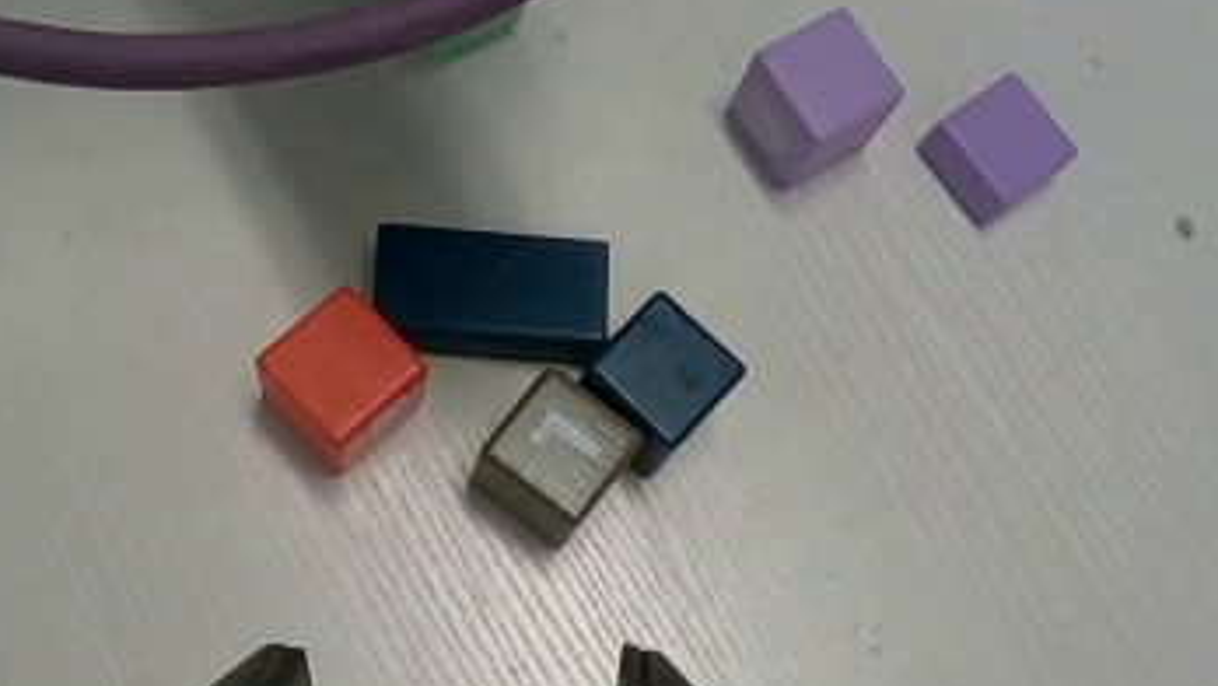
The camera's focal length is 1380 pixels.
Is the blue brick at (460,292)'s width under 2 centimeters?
No.

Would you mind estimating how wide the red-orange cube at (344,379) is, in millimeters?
About 32 millimeters, judging by the image.

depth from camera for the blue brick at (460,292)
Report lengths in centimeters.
Maybe 34.7 centimeters.

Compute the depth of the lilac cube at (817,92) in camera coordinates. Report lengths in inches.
It's 13.9 inches away.

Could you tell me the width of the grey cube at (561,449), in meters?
Roughly 0.028 meters.

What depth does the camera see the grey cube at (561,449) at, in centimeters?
32.6 centimeters or so.

